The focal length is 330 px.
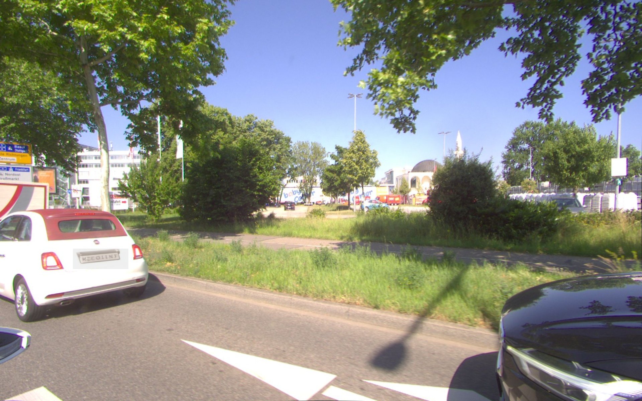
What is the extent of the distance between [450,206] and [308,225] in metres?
6.77

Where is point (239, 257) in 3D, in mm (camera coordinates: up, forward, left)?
(-1241, 8376, 2092)

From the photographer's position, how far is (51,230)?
4.70 m

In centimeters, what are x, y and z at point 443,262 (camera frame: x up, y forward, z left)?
(-125, 766, -285)

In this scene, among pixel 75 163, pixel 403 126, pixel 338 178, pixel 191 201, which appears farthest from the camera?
pixel 338 178

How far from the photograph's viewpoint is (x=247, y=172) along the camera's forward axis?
62.7 ft

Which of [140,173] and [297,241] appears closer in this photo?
[297,241]

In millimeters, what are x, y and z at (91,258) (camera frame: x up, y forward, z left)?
(-735, 4838, 3392)

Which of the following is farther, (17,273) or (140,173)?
(140,173)

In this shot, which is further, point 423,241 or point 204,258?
point 423,241

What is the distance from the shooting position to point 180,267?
7180 millimetres

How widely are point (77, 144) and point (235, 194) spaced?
10.3 metres

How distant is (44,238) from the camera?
4.60 m

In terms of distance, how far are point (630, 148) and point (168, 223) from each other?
53.1 m

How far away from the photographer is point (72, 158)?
74.9 feet

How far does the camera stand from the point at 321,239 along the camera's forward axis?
14.1 meters

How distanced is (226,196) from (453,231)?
12.4m

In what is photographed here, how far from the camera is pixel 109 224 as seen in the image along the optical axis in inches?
232

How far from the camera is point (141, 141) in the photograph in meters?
16.1

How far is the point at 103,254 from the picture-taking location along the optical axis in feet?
16.3

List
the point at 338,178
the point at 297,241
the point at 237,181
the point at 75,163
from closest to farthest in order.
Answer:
the point at 297,241, the point at 237,181, the point at 75,163, the point at 338,178

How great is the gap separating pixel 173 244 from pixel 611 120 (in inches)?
503

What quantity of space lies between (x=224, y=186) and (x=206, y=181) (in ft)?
3.22
